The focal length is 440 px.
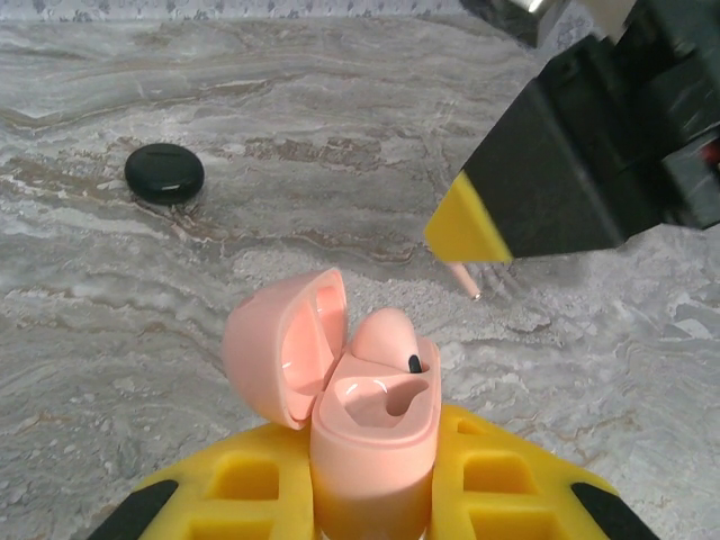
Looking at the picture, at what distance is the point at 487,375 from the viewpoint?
282 millimetres

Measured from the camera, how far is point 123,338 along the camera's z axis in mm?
234

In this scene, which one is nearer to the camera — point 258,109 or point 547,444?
point 547,444

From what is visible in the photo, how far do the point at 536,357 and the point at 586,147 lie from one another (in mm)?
211

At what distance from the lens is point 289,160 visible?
1.168 feet

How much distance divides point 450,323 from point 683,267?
276 mm

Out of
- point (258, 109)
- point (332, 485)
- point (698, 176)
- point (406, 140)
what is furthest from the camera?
point (406, 140)

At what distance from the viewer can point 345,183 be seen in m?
0.357

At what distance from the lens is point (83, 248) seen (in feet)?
0.851

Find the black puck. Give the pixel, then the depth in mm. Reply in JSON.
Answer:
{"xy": [164, 172], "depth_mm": 287}

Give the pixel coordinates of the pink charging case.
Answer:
(377, 423)

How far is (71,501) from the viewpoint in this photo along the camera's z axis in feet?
0.611

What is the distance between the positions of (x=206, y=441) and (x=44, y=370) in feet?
0.284

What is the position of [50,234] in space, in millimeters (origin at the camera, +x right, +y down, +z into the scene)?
(-182, -21, 258)

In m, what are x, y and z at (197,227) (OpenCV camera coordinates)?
(-0.106, -0.028, 0.291)

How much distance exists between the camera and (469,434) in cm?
8.0

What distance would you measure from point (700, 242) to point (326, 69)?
42.7cm

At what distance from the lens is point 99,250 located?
261 millimetres

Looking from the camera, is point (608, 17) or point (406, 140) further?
point (406, 140)
